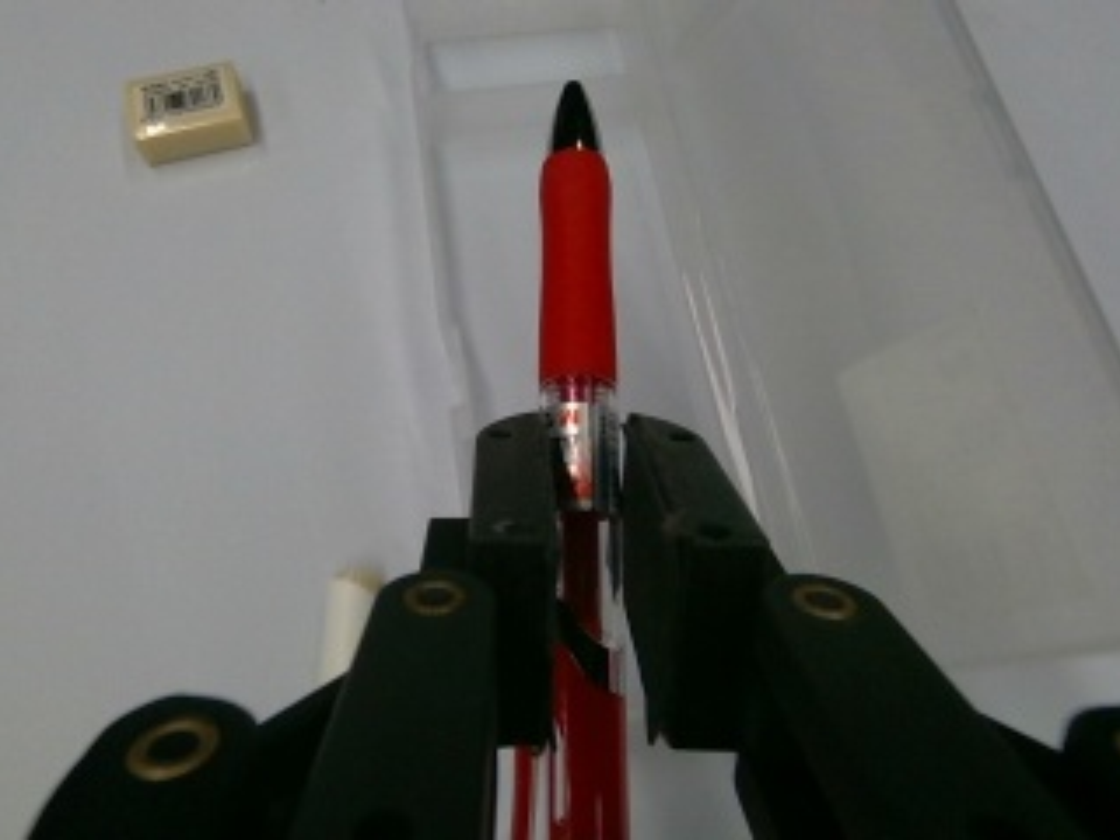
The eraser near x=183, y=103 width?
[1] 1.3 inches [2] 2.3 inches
[1] 1.3 inches
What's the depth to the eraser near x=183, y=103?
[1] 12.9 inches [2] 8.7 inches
[2] 8.7 inches
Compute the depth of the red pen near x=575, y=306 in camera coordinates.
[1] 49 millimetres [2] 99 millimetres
[2] 99 millimetres
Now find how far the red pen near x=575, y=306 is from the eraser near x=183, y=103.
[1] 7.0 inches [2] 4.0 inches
[1] 7.0 inches
